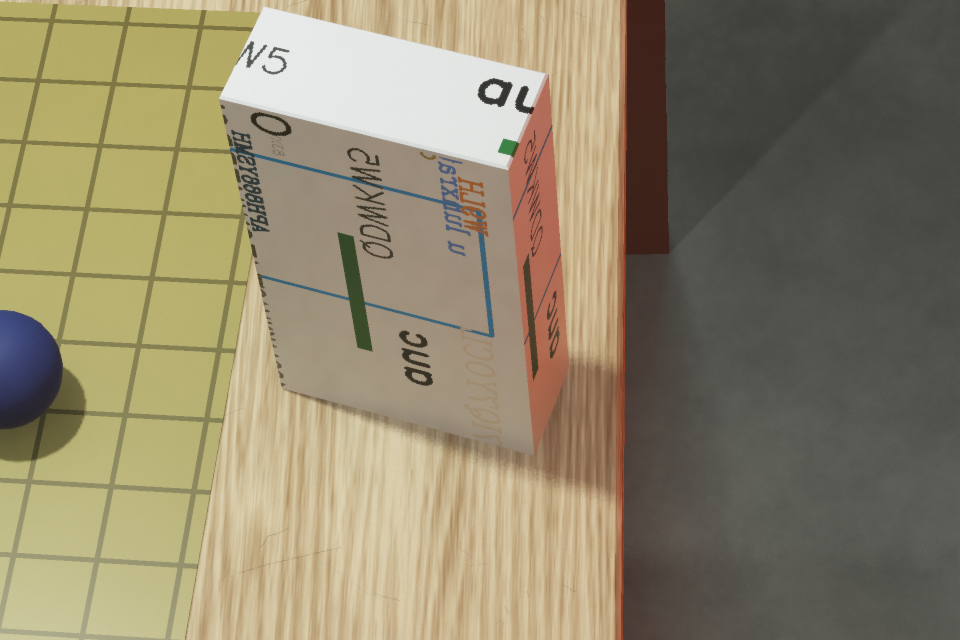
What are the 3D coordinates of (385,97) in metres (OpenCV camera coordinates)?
(-0.028, -0.065, 0.901)

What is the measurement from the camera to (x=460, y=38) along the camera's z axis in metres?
1.119

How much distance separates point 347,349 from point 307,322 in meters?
0.016

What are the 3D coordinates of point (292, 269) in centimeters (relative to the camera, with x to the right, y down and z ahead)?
(-5.9, -1.6, 97.2)

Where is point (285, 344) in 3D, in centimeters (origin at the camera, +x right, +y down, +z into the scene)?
(-6.4, 0.8, 101.3)

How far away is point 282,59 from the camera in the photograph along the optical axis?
91.1 cm

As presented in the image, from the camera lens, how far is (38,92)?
1.116 m

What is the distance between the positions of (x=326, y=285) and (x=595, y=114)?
165 mm

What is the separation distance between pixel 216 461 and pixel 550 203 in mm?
158

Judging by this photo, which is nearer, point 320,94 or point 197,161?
point 320,94

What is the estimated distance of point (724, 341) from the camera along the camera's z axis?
5.927 ft

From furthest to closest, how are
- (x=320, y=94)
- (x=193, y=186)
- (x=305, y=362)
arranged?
(x=193, y=186) → (x=305, y=362) → (x=320, y=94)

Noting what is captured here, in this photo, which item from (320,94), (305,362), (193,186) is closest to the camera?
(320,94)

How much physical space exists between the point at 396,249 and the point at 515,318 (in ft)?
0.142

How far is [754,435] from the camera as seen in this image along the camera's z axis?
5.806 feet

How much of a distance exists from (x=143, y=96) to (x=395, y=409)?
0.556 feet

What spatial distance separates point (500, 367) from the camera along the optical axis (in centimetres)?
97.8

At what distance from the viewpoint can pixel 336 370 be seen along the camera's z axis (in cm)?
101.6

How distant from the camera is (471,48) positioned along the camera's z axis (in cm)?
111.6

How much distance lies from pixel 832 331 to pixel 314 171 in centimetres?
92.3

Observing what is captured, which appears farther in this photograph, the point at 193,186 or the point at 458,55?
the point at 193,186

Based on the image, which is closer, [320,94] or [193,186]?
[320,94]

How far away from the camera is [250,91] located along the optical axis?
0.905 metres
